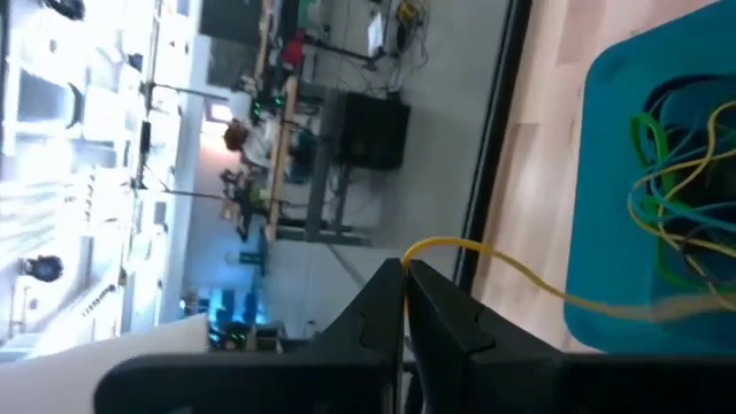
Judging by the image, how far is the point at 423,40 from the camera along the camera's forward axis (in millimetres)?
2674

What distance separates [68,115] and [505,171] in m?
4.840

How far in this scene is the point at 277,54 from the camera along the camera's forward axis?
306.9 cm

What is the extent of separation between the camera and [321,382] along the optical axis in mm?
35

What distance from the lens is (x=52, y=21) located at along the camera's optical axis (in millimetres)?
3641

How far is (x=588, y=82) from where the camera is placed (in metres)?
0.243

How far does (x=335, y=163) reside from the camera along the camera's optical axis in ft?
9.145

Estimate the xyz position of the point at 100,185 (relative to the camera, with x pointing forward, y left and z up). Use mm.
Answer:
(3963, 2909, 268)

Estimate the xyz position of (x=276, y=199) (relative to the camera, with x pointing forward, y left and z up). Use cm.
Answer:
(288.9, 73.5, 8.6)

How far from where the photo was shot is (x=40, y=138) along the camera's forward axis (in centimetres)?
361.5

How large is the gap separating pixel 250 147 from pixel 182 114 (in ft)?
4.357

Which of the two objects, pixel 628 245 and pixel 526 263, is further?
pixel 526 263

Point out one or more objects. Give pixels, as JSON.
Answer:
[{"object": "yellow band", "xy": [519, 267]}]

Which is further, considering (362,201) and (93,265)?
(93,265)

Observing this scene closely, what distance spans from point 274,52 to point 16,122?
2.531 meters

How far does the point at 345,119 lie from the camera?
2.617 metres

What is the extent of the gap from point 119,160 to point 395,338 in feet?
15.855

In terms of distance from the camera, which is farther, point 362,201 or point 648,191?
point 362,201
